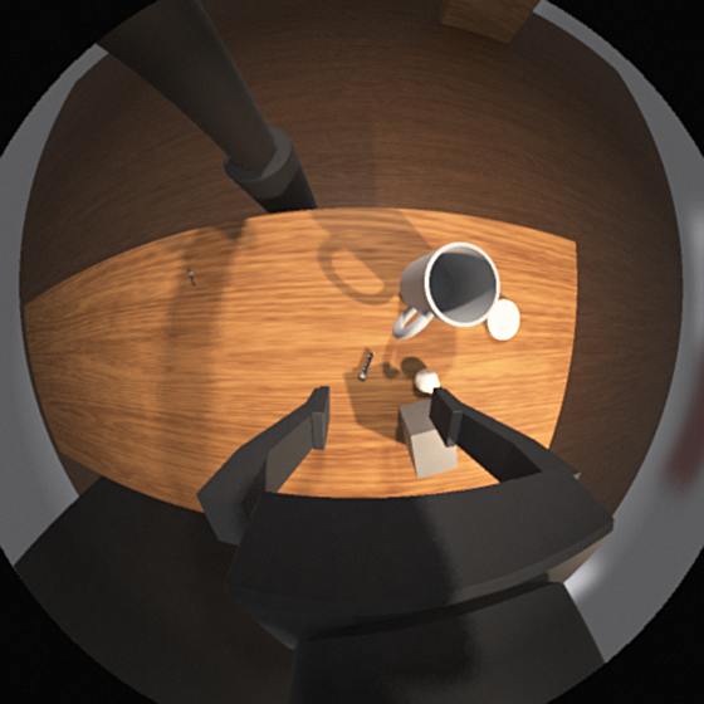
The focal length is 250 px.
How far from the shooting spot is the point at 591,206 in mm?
975

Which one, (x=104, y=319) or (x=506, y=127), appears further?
(x=506, y=127)

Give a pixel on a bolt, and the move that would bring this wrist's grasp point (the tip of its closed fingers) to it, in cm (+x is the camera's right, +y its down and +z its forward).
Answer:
(366, 366), offset (-0.2, -1.5, 13.9)

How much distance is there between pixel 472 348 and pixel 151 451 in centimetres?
56.9

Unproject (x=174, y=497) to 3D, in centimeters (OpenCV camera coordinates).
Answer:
(-37.0, 30.2, 36.5)

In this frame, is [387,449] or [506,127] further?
[506,127]

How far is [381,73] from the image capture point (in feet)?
2.69

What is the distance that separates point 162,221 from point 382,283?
153.4 centimetres

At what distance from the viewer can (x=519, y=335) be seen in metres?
0.29

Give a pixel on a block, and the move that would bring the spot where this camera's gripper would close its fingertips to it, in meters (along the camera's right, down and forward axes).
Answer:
(425, 441), offset (0.059, 0.063, 0.091)

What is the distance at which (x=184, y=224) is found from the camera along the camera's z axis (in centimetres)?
104.3

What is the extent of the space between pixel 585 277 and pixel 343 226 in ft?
5.97

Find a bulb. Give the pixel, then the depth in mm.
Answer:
(426,380), 277 mm

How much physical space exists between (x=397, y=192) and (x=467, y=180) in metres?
0.41

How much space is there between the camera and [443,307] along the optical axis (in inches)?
11.01

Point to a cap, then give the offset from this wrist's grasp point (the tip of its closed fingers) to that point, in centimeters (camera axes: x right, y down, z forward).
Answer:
(503,319), offset (17.4, -7.3, 12.2)

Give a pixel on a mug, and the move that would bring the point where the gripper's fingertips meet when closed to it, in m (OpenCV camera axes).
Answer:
[449, 287], offset (0.097, -0.109, 0.121)

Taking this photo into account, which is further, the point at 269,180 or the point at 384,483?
the point at 384,483

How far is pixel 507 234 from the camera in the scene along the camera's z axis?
0.855 ft

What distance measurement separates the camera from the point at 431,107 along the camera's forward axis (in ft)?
2.91

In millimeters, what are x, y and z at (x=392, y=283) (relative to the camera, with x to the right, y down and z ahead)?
(47, -79, 278)

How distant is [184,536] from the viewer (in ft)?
1.47
